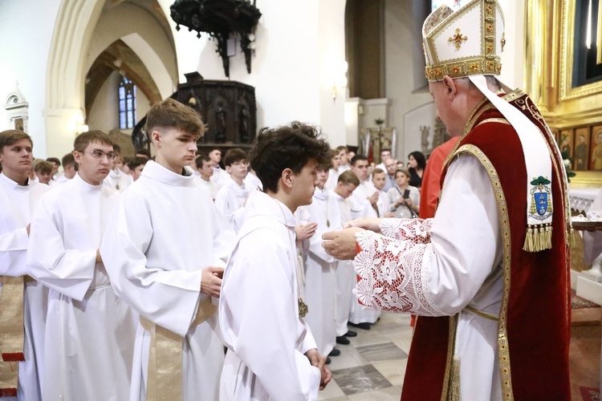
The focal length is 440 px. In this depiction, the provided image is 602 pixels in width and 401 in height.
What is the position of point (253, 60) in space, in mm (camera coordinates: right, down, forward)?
(-1030, -3021, 9492)

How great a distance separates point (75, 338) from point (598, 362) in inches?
160

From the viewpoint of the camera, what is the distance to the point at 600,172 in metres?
5.88

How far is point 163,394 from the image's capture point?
2127 millimetres

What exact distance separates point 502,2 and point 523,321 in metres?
6.34

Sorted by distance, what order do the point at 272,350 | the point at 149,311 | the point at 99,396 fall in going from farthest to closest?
the point at 99,396 → the point at 149,311 → the point at 272,350

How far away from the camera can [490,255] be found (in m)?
1.37

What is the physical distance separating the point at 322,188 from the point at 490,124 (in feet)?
10.8

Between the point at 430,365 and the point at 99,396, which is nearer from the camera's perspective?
the point at 430,365

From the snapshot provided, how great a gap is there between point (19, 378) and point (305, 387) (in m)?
2.48

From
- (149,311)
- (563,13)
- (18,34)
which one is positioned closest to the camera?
(149,311)

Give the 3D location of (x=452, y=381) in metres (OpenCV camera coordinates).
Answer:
(0.52, 0.63, 1.52)

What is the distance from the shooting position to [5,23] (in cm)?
1606

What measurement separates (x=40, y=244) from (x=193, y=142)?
1.15m

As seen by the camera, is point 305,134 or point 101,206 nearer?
point 305,134

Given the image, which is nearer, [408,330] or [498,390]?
[498,390]

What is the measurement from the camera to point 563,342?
4.62 feet

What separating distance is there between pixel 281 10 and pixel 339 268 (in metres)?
6.10

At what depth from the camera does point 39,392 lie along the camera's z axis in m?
3.01

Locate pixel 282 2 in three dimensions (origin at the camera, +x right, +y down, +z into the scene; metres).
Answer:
(-0.38, -4.05, 8.98)

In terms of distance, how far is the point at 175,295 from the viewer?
2.11 metres

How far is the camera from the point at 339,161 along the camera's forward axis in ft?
22.5

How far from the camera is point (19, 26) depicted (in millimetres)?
15555
